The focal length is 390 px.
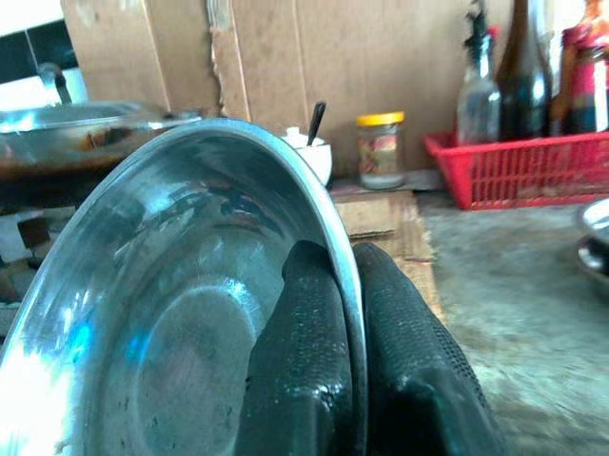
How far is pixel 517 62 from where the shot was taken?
47.1 cm

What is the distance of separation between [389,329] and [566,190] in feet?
1.613

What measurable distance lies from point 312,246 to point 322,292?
0.018 metres

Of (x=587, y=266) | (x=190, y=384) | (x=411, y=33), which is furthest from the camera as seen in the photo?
(x=411, y=33)

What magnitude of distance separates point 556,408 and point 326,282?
166 mm

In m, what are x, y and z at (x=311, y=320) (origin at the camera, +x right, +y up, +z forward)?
(0.001, -0.016, 0.063)

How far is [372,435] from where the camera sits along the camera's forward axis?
0.204ft

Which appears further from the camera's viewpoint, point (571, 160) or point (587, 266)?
point (571, 160)

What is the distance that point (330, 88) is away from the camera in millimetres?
684

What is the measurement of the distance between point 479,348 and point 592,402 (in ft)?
0.186

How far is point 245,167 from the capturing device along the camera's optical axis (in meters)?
0.134

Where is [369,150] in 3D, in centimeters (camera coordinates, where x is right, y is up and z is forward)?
(10.2, 11.6, 61.1)

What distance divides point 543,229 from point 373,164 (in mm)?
282

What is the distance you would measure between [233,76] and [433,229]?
481 millimetres

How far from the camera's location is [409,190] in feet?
1.963

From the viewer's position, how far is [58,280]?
160 mm

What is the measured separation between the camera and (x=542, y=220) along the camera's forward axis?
1.336 ft

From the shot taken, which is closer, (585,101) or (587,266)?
(587,266)

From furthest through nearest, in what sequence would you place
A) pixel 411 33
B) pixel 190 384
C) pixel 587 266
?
pixel 411 33 > pixel 587 266 > pixel 190 384

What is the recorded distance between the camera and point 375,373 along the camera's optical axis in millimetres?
62

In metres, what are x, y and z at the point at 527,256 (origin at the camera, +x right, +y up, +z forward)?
(0.191, -0.028, 0.330)

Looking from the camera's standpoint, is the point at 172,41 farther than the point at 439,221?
Yes

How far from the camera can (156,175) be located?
15.5cm
